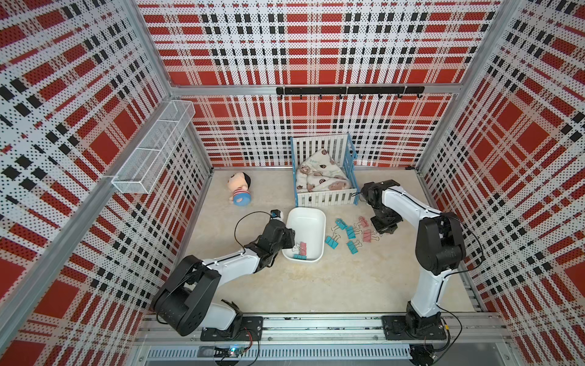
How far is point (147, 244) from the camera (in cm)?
79.3
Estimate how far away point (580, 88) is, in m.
0.545
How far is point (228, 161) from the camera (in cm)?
126.6
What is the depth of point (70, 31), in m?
0.542
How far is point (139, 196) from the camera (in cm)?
76.2
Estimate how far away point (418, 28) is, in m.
0.770
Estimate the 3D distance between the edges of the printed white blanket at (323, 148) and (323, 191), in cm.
22.7
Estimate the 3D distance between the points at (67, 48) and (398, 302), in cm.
121.5
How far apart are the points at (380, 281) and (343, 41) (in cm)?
89.4
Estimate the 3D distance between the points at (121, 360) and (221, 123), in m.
0.936
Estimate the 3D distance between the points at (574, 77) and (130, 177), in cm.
123.4
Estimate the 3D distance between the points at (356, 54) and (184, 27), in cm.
61.1
